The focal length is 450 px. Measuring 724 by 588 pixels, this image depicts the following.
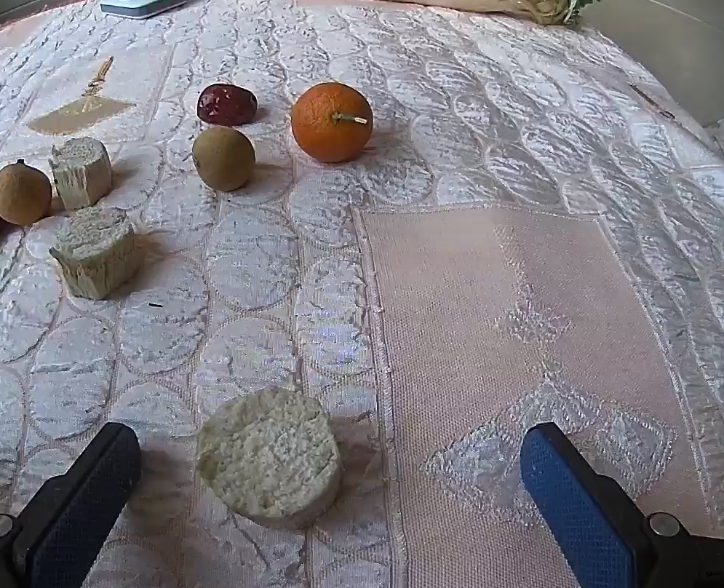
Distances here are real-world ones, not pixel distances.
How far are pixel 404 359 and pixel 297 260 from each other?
49 millimetres

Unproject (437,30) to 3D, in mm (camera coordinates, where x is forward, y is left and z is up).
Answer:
(284, -59, 191)

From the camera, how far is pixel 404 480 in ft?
0.345

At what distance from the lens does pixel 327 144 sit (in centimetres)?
16.7

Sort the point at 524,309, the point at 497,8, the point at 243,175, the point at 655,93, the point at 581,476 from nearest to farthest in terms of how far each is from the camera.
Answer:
the point at 581,476
the point at 524,309
the point at 243,175
the point at 655,93
the point at 497,8

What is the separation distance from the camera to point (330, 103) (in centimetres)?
16.1

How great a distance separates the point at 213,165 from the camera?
15.4cm

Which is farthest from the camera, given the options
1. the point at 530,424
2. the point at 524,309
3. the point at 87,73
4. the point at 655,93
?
the point at 655,93

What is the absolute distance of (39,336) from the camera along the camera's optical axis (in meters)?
0.121

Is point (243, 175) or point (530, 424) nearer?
point (530, 424)

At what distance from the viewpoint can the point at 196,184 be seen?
0.169 meters

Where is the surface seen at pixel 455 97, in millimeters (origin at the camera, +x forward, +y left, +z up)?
(221, -52, 105)

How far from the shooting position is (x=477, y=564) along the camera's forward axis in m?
0.093

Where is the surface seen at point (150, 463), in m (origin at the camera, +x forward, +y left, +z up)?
(0.102, 0.054, -0.044)

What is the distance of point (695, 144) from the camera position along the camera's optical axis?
8.06 inches

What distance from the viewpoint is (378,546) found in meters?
0.095

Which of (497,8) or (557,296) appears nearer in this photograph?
(557,296)

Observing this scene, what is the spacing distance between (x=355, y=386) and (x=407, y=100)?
15.9 centimetres

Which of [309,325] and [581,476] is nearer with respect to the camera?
[581,476]

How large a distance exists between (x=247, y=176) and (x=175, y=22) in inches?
9.62

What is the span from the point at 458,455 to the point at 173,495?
7.4cm

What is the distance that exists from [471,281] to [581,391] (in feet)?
0.165

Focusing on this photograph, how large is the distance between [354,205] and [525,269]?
0.066 metres
